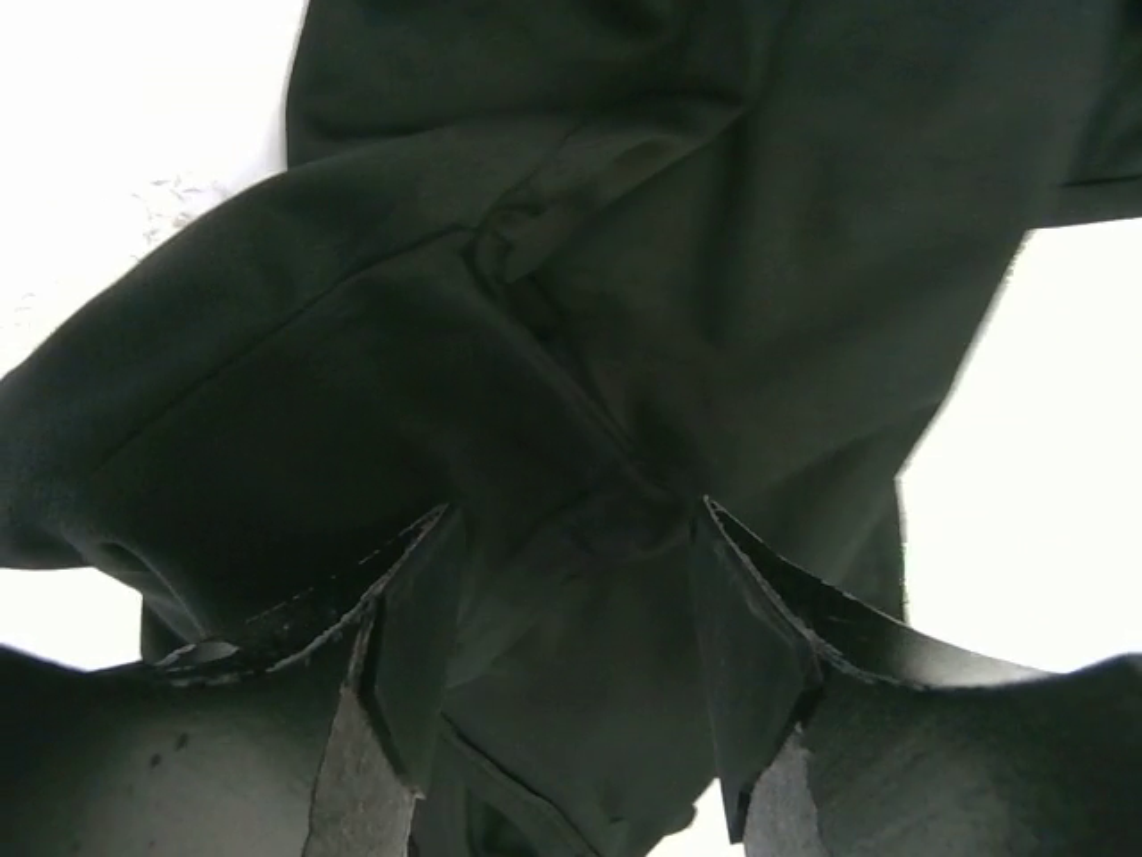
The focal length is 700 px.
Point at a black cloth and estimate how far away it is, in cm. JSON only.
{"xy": [589, 266], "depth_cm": 15.3}
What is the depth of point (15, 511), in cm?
11.7
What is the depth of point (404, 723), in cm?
9.8
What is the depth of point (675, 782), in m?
0.217
